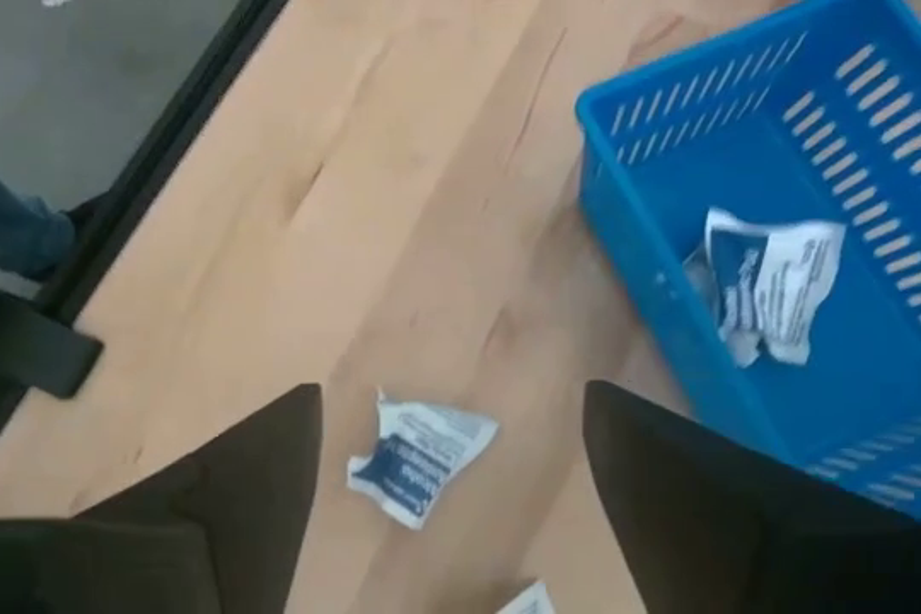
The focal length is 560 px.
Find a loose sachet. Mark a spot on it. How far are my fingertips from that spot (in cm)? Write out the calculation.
Where the fingertips would meet: at (461, 405), depth: about 10.9 cm
Loose sachet: at (413, 452), depth: about 20.0 cm
Forward = object depth - fingertip depth = 20.0 - 10.9 = 9.1 cm
Right of the fingertips: about -0.8 cm
Down from the fingertips: about 3.3 cm
Total distance = sqrt(forward^2 + right^2 + down^2) = sqrt(9.1^2 + (-0.8)^2 + 3.3^2) = 9.7 cm
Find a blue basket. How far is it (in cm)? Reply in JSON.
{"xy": [754, 171], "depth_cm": 22.2}
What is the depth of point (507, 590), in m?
0.19
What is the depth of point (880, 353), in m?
0.20
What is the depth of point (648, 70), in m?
0.18
